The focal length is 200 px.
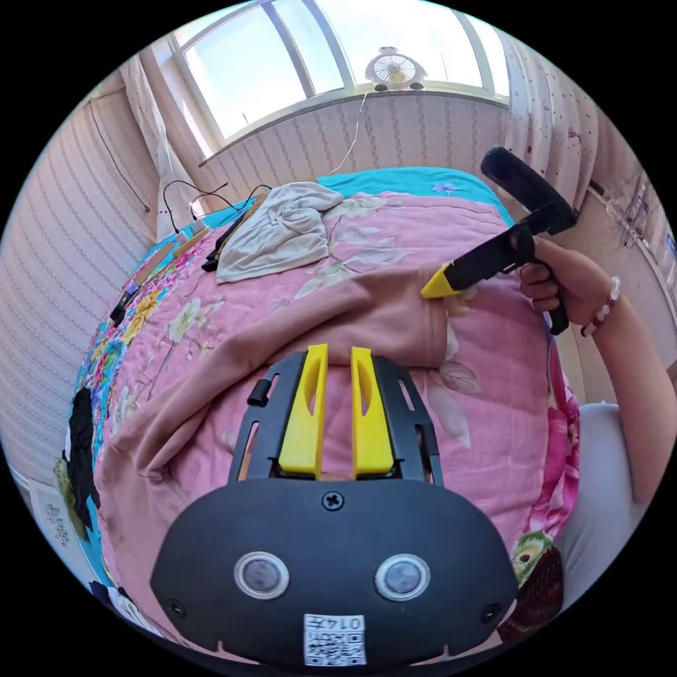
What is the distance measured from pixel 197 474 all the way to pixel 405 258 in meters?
0.407

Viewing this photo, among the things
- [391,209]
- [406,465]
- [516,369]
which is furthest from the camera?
[391,209]

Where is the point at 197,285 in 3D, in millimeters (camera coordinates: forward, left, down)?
(383, 336, -143)

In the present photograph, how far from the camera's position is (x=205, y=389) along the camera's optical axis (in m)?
0.209

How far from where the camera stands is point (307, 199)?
0.376 meters

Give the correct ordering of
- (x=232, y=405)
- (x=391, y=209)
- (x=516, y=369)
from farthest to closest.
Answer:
1. (x=391, y=209)
2. (x=232, y=405)
3. (x=516, y=369)

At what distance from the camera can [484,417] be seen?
148 mm

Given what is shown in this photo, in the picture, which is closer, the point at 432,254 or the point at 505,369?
the point at 505,369

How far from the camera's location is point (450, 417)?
15.6cm

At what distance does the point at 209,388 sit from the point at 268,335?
0.335 ft

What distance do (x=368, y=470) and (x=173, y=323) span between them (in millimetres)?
480

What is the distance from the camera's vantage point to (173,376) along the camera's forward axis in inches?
10.49

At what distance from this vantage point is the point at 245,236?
14.42 inches

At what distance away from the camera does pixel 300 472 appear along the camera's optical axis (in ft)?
0.196

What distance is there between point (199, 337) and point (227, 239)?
264 millimetres

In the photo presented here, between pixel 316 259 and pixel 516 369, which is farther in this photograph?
pixel 316 259

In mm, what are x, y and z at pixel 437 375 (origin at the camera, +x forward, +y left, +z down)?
(177, -93, 28)

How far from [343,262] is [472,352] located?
217 mm

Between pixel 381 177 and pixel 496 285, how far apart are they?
49.4 cm

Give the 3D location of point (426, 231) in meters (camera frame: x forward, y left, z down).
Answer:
(0.286, -0.144, -0.195)

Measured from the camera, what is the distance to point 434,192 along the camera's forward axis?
37.2cm

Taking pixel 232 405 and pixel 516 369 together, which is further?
pixel 232 405

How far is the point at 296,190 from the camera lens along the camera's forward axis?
1.332 ft
